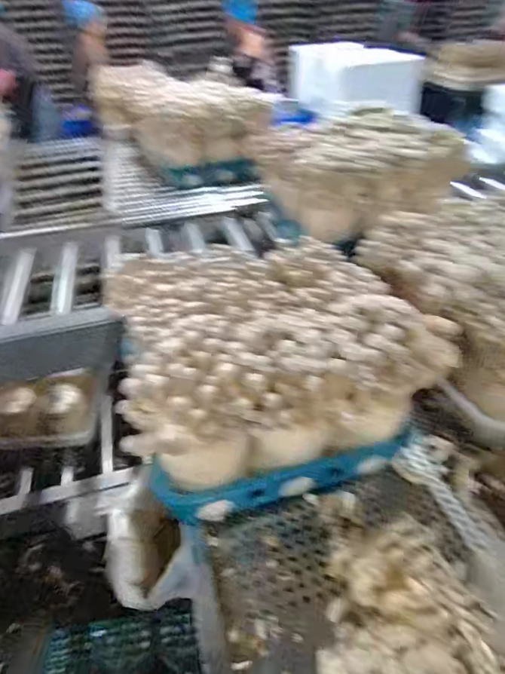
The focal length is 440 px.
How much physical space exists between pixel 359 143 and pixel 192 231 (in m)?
0.605

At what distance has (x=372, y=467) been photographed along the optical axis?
0.781 m

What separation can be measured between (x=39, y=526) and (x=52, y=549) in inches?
3.75

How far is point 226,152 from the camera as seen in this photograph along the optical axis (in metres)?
1.888

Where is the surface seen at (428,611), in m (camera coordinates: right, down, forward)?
(0.214, 0.334, 0.540)

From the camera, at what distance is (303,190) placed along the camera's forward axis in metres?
1.183

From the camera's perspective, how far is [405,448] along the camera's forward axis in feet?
2.889

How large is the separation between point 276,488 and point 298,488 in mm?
41

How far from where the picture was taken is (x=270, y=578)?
66.3cm

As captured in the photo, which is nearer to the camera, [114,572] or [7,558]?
[114,572]

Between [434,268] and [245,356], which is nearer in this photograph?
[245,356]

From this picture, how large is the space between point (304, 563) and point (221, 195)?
1.540 m

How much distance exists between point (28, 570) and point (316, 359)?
1457 millimetres

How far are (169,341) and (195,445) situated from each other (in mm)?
146

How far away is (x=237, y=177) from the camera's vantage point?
1.932 metres

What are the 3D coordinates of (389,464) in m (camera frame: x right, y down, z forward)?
(0.241, 0.224, 0.783)

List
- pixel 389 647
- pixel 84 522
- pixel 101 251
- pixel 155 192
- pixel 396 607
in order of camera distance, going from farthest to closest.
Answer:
pixel 155 192, pixel 101 251, pixel 84 522, pixel 396 607, pixel 389 647

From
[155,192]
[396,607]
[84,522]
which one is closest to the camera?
[396,607]

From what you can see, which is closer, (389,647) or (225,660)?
(389,647)

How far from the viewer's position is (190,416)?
0.551 metres

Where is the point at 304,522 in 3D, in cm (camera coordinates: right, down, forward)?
(8.6, 30.4, 72.7)

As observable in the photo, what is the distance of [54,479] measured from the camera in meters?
1.532

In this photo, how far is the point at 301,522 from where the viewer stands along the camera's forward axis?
0.729m
